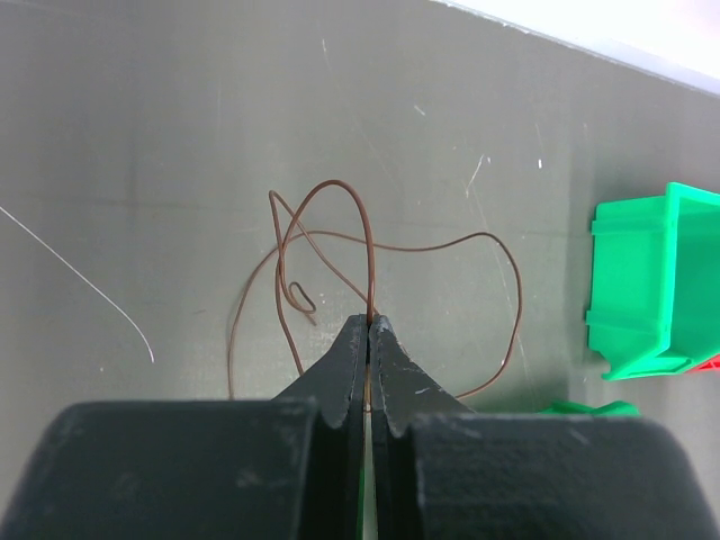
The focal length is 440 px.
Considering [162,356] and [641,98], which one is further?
[641,98]

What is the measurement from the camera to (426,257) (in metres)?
0.352

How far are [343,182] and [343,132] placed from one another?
0.120 ft

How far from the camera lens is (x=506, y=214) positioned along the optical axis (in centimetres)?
38.9

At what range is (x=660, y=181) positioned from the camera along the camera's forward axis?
1.618 feet

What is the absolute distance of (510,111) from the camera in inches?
15.28

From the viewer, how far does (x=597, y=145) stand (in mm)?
442

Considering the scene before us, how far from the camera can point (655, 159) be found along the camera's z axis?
0.487 meters

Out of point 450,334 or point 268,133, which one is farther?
point 450,334

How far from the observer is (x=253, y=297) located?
29.1 cm

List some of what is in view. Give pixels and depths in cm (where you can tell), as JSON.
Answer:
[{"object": "thin brown cable", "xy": [336, 234]}, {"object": "dark table", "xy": [135, 135], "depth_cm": 25.8}]

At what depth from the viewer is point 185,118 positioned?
0.269m

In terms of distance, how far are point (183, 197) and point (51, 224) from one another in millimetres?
71

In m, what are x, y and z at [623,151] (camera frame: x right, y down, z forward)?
(0.274, -0.127, 0.461)

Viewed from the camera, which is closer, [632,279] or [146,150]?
[146,150]

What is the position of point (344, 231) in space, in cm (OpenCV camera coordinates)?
(-1.5, -2.9, 31.9)

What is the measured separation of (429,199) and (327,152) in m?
0.091

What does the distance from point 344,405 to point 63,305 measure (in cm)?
23.6
